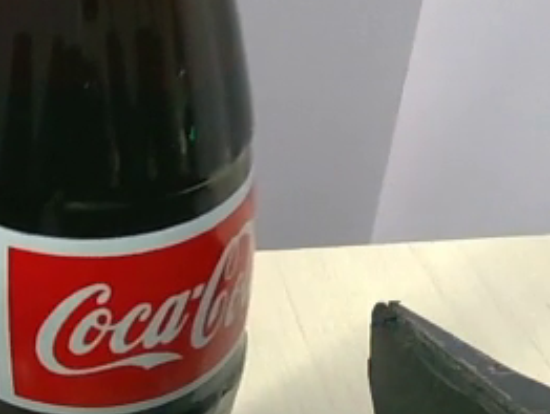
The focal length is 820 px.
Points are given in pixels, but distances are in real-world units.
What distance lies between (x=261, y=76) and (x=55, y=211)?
48.9 centimetres

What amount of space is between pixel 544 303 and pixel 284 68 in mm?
303

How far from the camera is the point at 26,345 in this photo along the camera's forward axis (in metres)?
0.125

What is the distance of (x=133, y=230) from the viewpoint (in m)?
0.118

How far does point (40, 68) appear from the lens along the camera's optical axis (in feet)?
0.354

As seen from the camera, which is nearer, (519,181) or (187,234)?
(187,234)

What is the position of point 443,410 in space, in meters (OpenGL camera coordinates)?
(0.022, -0.028, -0.114)

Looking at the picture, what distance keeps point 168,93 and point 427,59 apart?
1.919ft

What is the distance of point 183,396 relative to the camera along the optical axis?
0.139m

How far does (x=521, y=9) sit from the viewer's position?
60.7 centimetres

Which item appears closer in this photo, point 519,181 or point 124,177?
point 124,177

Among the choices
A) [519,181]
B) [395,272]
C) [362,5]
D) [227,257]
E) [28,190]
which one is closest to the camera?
[28,190]

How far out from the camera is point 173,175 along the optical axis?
0.390 ft

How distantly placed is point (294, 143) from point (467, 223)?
163 mm

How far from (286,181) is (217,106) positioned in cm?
55.0

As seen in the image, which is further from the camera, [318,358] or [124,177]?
[318,358]

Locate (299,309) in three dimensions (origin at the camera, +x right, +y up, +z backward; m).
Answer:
(0.009, -0.041, -0.333)

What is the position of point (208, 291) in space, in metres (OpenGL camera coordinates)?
(-0.011, -0.013, -0.132)

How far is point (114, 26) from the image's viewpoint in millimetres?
109

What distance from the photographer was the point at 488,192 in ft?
2.234

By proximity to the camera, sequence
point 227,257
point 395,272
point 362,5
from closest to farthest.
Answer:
point 227,257 → point 395,272 → point 362,5

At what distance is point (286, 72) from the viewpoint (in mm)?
606

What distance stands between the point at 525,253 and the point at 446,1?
1.038ft
